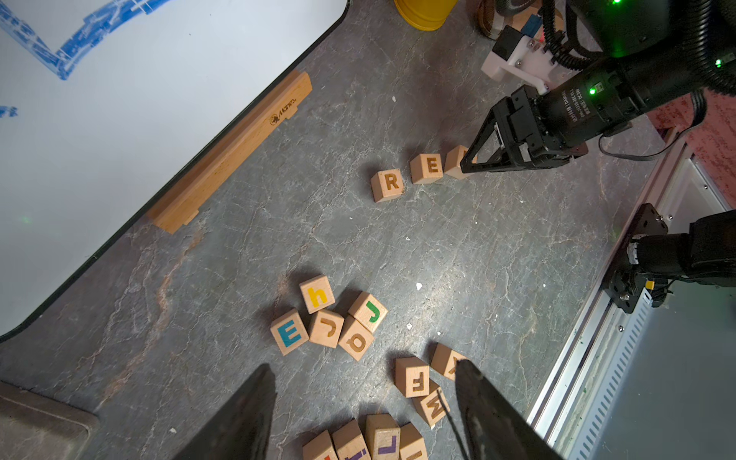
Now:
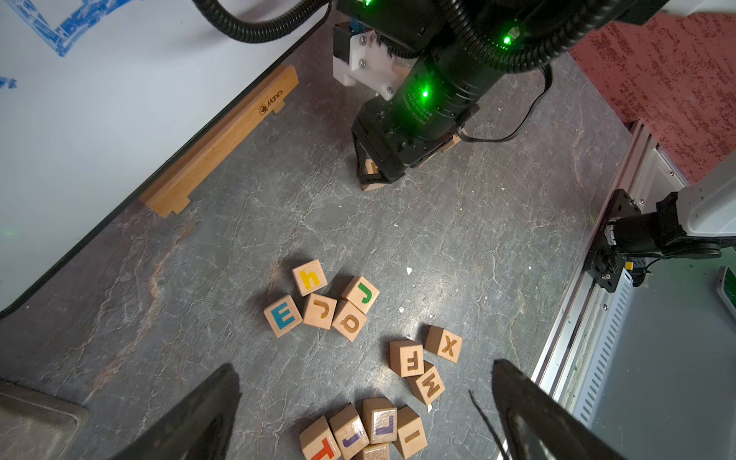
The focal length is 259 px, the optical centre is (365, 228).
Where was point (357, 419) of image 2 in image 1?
[359, 437]
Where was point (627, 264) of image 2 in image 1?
[648, 283]
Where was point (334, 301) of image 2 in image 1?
[341, 320]
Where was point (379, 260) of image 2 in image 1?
[388, 275]
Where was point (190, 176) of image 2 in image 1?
[198, 192]
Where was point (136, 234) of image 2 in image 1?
[145, 244]
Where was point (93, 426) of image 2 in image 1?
[104, 433]
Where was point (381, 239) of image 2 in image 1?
[392, 253]
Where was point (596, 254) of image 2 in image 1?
[616, 273]
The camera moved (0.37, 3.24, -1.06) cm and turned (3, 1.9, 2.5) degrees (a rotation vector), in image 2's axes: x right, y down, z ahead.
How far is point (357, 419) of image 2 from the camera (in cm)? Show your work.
Same point in image 1: (359, 437)
Lens distortion: small, but non-square pixels can throw off triangulation
Depth by eye ≈ 26.5 cm
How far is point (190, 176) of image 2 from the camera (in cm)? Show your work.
Same point in image 1: (198, 192)
Lens distortion: small
Corrected for the turn = (198, 192) rotated by (-3, -1.9, -2.5) degrees = (185, 213)
Shift in y = 213 − 176 = 37 px
Pixels from centre = 213 − 228 = -15 px
Depth = (focal length × move down − pixels from centre × move ahead) / shift = (259 × 3.24 − (-15) × (-1.06)) / 37 = (839.16 − 15.9) / 37 = 823.26 / 37 = 22.3 cm
